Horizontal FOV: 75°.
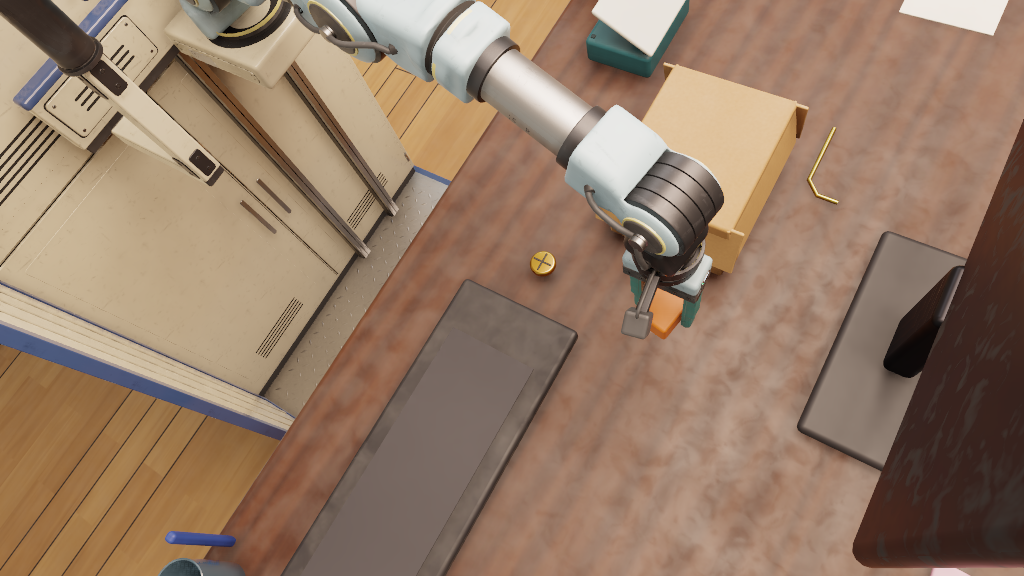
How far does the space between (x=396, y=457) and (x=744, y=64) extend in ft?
2.739

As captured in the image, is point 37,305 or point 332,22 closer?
point 332,22

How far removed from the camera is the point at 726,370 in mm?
920

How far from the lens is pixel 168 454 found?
6.149 feet

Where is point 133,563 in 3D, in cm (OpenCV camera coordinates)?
(-100.5, 73.1, 177.1)

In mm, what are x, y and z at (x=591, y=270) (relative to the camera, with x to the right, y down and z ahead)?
(121, -27, 1015)

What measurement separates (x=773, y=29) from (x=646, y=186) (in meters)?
0.751

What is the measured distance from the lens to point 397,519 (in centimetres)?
90.1

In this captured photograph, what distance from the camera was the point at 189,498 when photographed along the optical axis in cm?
181.2

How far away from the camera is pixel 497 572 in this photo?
2.874 ft

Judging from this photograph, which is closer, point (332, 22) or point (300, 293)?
point (332, 22)

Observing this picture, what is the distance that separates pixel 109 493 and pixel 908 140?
2.080 meters

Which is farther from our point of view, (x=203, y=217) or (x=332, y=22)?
(x=203, y=217)

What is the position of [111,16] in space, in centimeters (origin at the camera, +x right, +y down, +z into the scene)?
(-56.3, -38.2, 93.8)

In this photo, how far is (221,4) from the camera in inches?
35.55

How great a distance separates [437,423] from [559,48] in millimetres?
694

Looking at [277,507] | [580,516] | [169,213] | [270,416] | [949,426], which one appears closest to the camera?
[949,426]

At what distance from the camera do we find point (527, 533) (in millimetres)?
887

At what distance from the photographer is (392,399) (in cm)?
97.4

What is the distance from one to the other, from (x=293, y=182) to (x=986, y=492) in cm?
133.2

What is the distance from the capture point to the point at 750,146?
885mm

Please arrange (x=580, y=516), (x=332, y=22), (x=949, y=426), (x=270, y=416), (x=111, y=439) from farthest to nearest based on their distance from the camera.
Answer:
(x=111, y=439)
(x=270, y=416)
(x=580, y=516)
(x=332, y=22)
(x=949, y=426)

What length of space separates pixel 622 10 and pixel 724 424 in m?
0.657
